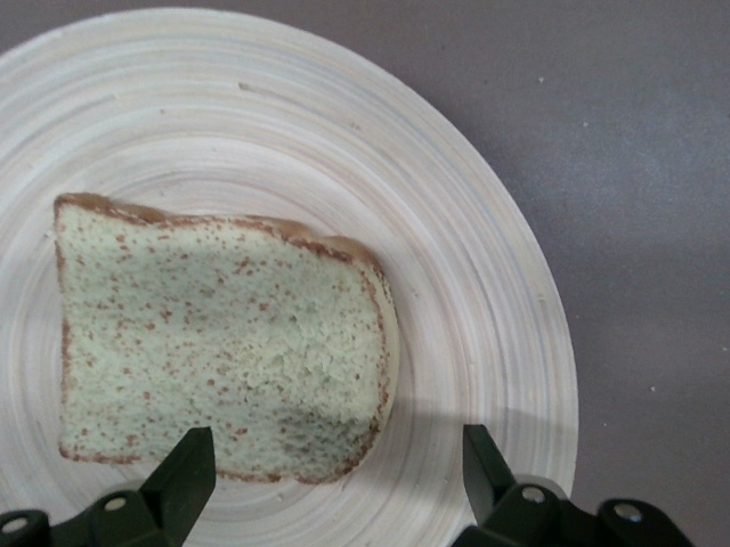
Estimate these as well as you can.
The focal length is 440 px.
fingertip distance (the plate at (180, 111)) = 13.8 centimeters.
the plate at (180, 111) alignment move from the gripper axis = Left 6.2 centimeters, up 12.2 centimeters.
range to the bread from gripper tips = 5.4 centimeters.
